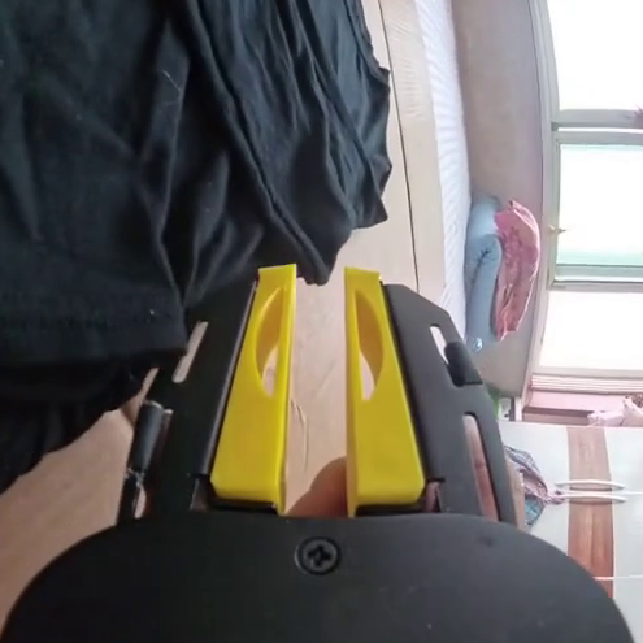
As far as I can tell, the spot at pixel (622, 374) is 286 centimeters from the camera.
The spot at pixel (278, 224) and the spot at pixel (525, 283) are 219 centimeters apart.
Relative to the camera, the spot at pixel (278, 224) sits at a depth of 26 centimeters.
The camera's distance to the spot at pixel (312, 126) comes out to 30 centimeters.
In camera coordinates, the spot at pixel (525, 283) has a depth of 203 centimeters.
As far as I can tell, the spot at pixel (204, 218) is 20 centimeters from the camera.
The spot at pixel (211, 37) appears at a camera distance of 17 centimeters.
